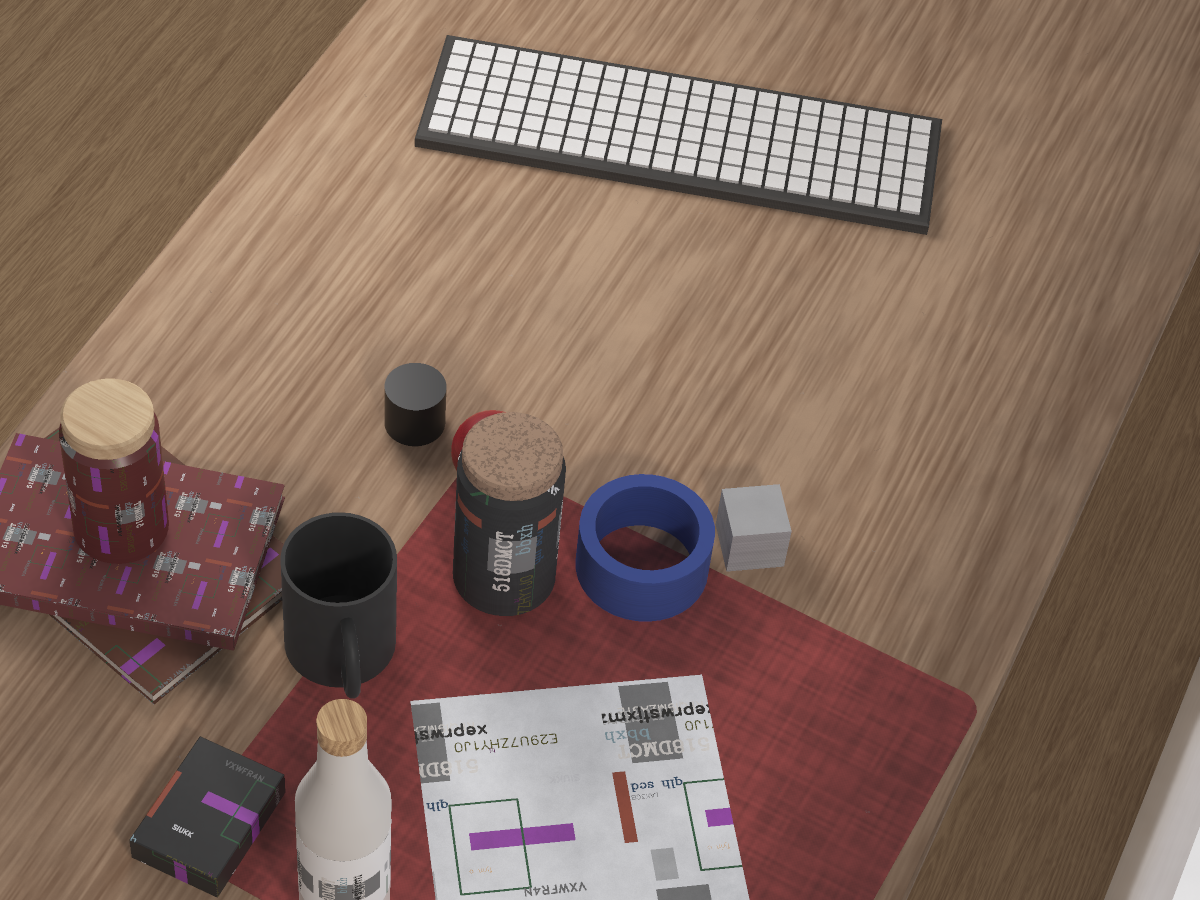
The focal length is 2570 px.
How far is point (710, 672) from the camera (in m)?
1.85
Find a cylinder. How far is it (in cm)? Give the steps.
Location: (415, 404)
Endpoints: (415, 363), (415, 445)
Apparent size = 445 - 363 = 82 px
True size ≈ 6.2 cm
Distance = focal length * true size / apparent size = 2570 * 6.2 / 82 = 194.3 cm
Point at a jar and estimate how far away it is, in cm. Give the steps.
Location: (508, 513)
Endpoints: (455, 511), (561, 516)
Apparent size = sqrt((561 - 455)^2 + (516 - 511)^2) = 106 px
True size ≈ 7.4 cm
Distance = focal length * true size / apparent size = 2570 * 7.4 / 106 = 179.4 cm
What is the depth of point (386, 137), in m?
2.16
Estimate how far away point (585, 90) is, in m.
2.19
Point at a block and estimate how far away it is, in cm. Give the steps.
Location: (753, 527)
Endpoints: (750, 487), (757, 568)
Apparent size = sqrt((757 - 750)^2 + (568 - 487)^2) = 81 px
True size ≈ 6.0 cm
Distance = focal length * true size / apparent size = 2570 * 6.0 / 81 = 190.4 cm
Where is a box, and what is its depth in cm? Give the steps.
Location: (207, 816)
Endpoints: (169, 874), (245, 757)
Apparent size = sqrt((245 - 169)^2 + (874 - 757)^2) = 140 px
True size ≈ 9.4 cm
Distance = focal length * true size / apparent size = 2570 * 9.4 / 140 = 172.6 cm
